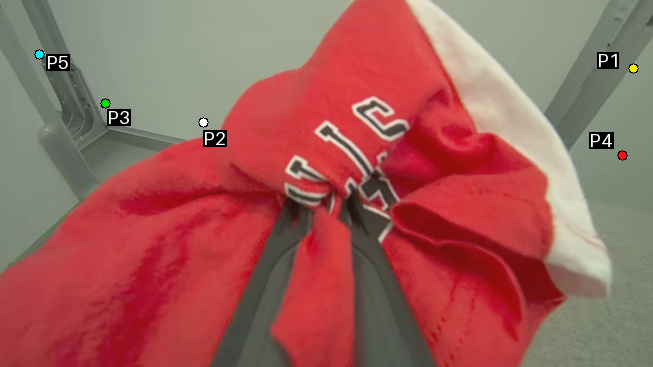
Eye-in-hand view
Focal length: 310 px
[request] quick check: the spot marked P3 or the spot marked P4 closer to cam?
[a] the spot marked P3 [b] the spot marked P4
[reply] b
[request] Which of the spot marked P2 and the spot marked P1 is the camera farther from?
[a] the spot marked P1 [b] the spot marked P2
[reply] b
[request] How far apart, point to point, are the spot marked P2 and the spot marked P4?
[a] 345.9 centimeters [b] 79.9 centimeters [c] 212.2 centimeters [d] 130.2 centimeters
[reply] b
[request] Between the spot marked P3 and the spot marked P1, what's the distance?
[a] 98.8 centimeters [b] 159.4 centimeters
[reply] a
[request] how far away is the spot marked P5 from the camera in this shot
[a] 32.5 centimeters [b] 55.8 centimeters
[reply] b
